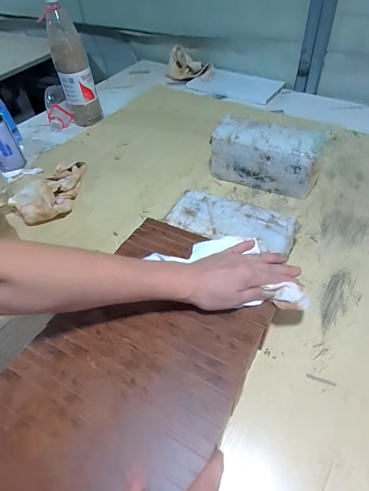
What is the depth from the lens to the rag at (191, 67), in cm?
102.9
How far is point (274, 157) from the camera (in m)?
0.591
